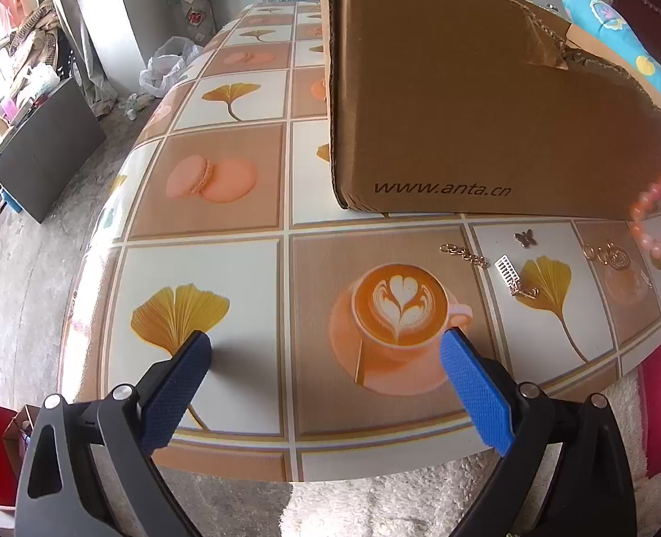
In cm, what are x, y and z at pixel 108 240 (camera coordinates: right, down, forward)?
(-13.8, -1.6, 13.9)

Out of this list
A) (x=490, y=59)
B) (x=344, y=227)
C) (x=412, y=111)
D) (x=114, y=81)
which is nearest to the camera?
(x=490, y=59)

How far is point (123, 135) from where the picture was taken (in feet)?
3.176

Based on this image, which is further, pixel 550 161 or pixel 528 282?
pixel 528 282

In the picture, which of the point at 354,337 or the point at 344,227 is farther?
the point at 344,227

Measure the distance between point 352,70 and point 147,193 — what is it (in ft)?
0.492

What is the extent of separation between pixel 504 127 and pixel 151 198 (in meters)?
0.195

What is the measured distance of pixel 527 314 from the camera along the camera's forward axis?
120 millimetres

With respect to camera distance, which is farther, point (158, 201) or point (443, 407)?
point (158, 201)

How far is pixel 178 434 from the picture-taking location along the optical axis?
0.096 meters

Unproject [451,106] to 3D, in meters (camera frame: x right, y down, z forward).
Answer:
(0.044, -0.058, 0.085)

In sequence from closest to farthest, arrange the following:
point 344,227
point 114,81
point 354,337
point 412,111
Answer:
point 412,111, point 354,337, point 344,227, point 114,81

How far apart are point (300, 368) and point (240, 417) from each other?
3.3 centimetres

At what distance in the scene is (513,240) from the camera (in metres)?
0.140

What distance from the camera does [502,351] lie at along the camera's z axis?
11.3 cm

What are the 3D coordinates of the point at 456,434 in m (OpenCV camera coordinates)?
(0.053, 0.070, 0.098)

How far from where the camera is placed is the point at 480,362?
82 millimetres

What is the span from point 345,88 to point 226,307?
102 mm

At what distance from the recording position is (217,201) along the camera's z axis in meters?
0.150

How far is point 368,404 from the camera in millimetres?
105

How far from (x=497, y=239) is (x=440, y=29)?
0.115m

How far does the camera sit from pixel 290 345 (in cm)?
11.6

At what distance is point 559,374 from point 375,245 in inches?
4.76
